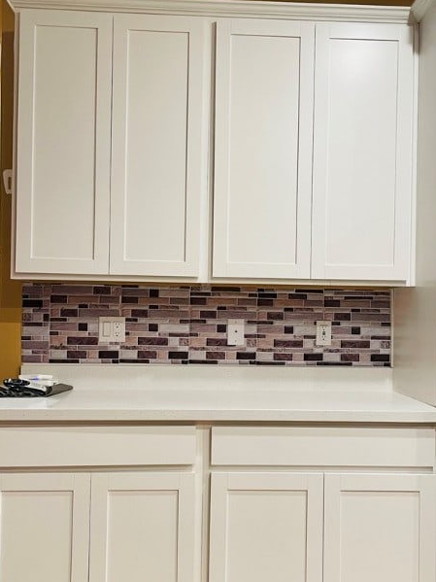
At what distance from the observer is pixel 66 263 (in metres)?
2.37

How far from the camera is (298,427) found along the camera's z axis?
2.10 m

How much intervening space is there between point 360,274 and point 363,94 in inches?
28.2

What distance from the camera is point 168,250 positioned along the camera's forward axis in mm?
2387

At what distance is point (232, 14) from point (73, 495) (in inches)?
74.9

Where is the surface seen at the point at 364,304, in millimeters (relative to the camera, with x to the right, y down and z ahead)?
(668, 62, 2733)

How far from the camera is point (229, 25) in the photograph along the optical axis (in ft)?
7.87

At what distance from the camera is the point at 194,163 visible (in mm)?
2387

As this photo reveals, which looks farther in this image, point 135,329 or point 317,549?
point 135,329

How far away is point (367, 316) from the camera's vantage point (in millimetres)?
2730

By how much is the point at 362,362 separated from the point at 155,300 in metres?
0.97

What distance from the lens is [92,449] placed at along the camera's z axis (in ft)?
6.76

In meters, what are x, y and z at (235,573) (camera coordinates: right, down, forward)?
(0.06, 0.98, 2.07)

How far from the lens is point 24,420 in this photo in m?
2.05

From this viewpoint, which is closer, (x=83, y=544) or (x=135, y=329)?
(x=83, y=544)

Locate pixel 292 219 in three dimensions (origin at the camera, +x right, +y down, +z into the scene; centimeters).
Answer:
(30, -28, 240)

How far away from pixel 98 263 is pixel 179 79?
2.59 feet

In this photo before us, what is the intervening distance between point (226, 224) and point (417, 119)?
0.88 m

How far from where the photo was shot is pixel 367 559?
2077mm

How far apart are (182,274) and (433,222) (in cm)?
97

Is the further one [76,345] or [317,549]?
[76,345]
